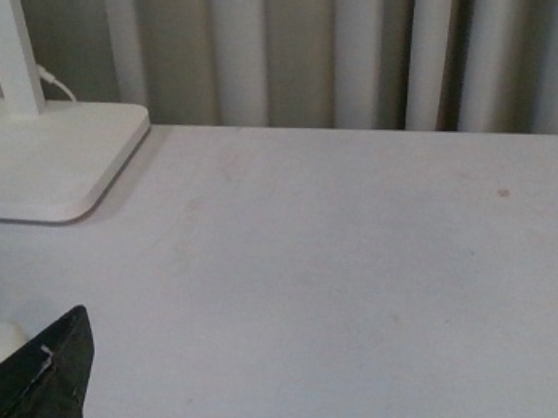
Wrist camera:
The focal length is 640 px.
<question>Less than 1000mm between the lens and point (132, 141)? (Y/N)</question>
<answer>Y</answer>
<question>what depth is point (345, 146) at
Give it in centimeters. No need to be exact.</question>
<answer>51cm, roughly.</answer>
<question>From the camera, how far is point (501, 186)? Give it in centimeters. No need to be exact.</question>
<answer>Point (501, 186) sits about 45cm away.</answer>
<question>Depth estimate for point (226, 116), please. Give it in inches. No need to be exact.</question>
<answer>Its depth is about 23in.</answer>
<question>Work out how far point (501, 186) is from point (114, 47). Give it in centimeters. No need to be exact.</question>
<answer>It comes to 34cm.</answer>
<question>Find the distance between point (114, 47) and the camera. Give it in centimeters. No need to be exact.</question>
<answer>It's about 55cm away.</answer>
